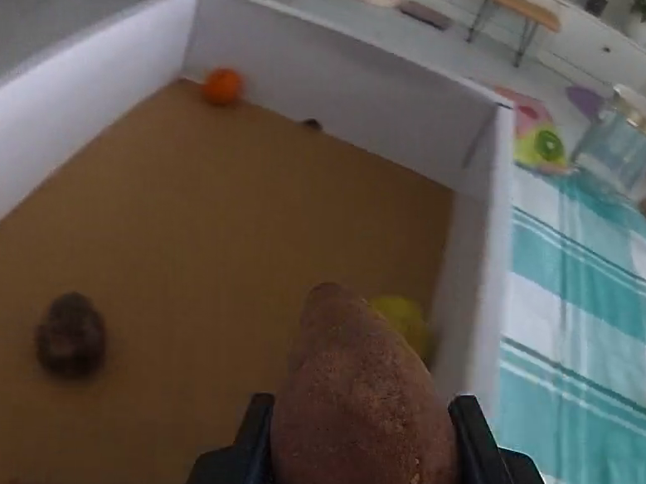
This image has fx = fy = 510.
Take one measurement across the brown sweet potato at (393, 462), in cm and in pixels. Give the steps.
Real span: about 3.6 cm
Edge pixels: (274, 473), (458, 457)
Span in the image = sqrt((458 - 274)^2 + (473 - 457)^2) = 185 px
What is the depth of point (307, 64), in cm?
42.0
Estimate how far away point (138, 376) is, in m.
0.254
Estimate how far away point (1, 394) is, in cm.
21.5
